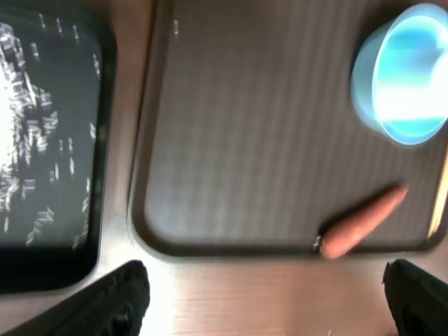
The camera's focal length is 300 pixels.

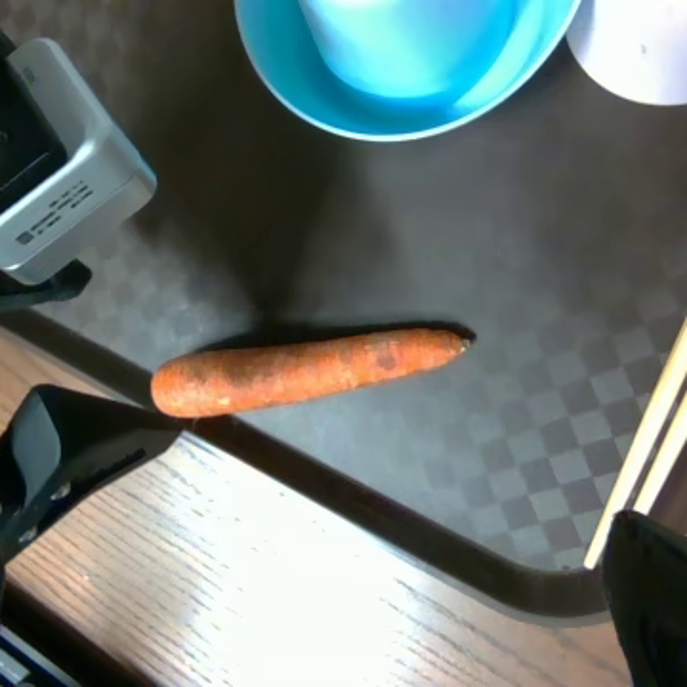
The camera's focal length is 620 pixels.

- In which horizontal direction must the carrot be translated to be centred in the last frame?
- Right
